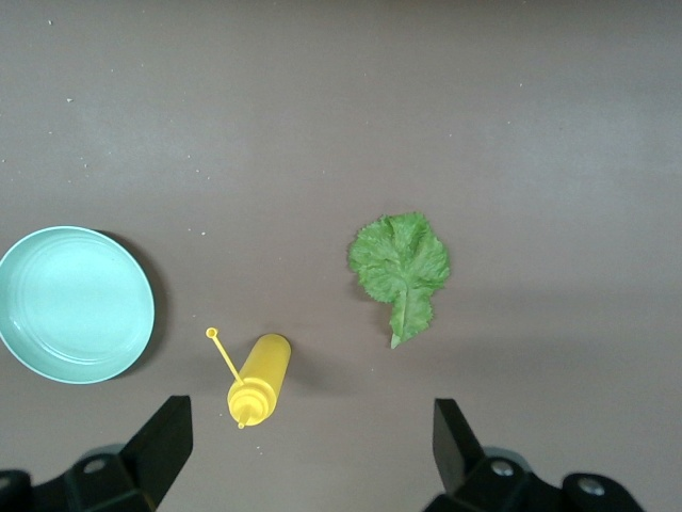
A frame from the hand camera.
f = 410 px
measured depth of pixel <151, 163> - 50.4 centimetres
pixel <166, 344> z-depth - 53.4 centimetres
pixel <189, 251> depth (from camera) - 51.8 centimetres
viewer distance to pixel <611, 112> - 49.8 centimetres
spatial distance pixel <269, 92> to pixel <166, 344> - 34.3 centimetres
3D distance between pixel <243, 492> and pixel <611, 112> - 68.5 centimetres
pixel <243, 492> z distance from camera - 56.3 centimetres
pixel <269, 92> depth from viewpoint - 49.3 centimetres
